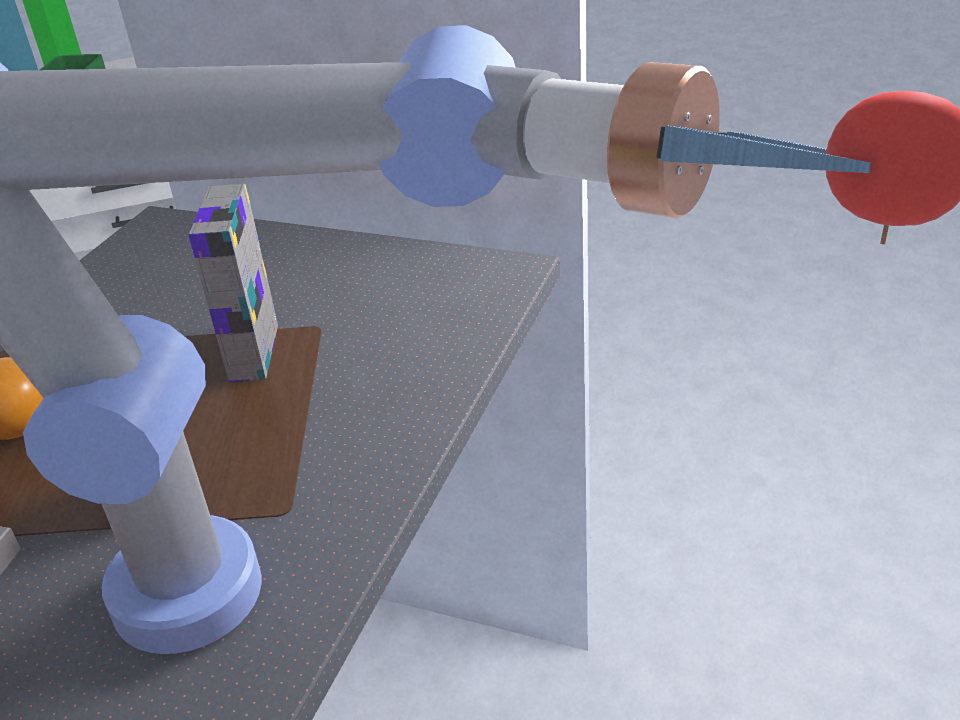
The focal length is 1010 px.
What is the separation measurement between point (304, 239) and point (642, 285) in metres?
1.441

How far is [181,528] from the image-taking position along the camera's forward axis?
69.7 centimetres

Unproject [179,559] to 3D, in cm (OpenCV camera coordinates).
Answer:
(-21.1, 14.0, 70.8)

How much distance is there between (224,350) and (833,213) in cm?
217.9

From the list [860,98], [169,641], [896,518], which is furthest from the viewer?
[860,98]

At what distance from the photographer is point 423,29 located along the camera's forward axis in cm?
110.5

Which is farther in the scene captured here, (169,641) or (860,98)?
(860,98)

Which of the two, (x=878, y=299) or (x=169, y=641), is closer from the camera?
(x=169, y=641)

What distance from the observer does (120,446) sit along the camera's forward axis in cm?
61.9

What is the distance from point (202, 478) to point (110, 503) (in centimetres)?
22.8

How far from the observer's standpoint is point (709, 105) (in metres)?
0.577

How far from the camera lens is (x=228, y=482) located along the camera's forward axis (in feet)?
2.858

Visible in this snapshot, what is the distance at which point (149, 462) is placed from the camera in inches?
24.59

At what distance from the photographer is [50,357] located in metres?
0.601

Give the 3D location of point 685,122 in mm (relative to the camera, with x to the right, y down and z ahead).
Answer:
(113, -130, 553)

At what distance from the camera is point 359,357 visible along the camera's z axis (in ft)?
3.314

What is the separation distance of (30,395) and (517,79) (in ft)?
1.862
